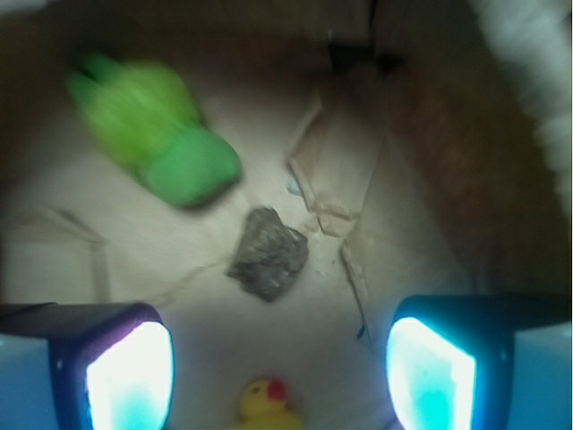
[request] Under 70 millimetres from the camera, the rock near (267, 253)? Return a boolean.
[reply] false
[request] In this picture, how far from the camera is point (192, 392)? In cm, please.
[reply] around 13.1 centimetres
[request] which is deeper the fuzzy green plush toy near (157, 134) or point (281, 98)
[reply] point (281, 98)
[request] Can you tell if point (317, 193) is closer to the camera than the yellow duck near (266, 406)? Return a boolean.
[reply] false
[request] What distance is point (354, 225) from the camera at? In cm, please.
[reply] around 14.4 centimetres
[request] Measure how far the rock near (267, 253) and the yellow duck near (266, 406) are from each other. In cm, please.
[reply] around 6.4 centimetres
